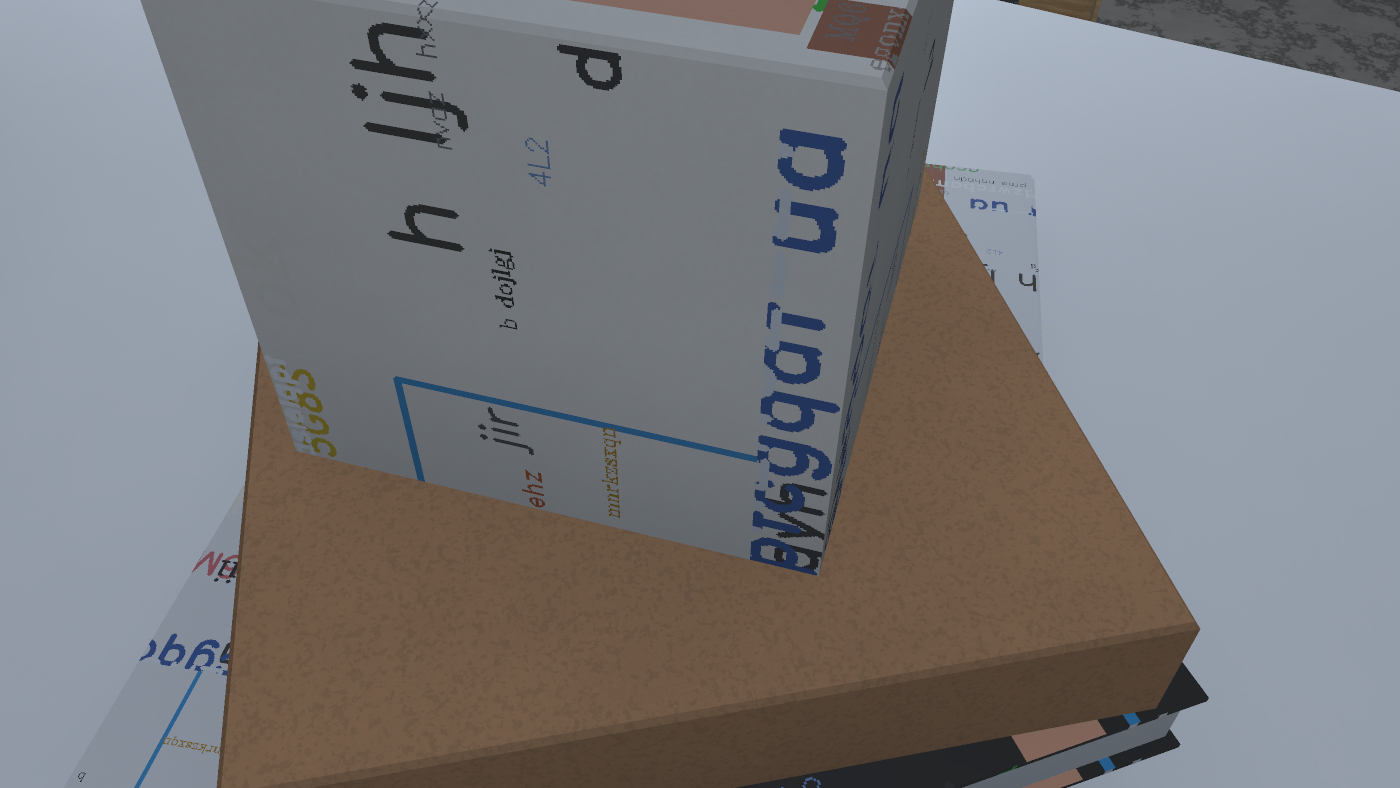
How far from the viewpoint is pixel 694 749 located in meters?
0.154

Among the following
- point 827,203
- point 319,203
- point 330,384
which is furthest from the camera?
point 330,384

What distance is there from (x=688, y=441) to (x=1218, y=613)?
129mm

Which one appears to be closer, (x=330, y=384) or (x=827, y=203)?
(x=827, y=203)

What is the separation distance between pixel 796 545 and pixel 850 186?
0.059m

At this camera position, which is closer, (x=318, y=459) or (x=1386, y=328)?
(x=318, y=459)

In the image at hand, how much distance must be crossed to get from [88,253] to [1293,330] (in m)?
0.300

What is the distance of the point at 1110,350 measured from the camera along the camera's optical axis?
276mm

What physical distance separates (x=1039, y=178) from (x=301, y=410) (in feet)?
0.744

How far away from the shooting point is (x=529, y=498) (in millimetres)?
170

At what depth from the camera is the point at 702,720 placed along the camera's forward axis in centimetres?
14.9

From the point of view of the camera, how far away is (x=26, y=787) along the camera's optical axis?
19.6cm

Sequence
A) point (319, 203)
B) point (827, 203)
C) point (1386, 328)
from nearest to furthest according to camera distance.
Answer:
point (827, 203)
point (319, 203)
point (1386, 328)

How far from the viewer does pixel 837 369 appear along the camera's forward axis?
0.135 meters

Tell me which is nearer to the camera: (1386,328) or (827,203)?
(827,203)

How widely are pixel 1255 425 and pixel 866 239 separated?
175mm

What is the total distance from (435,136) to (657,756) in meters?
0.084

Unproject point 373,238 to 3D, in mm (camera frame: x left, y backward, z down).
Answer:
(40, -142, -19)

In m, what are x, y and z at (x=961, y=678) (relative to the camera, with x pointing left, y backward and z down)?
(-0.035, -0.156, 0.038)

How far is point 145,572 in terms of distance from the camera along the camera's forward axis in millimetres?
227

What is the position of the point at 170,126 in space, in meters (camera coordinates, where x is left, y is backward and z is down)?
(0.154, -0.339, -0.078)

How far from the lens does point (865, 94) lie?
11.0 cm

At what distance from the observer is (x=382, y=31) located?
0.395 feet
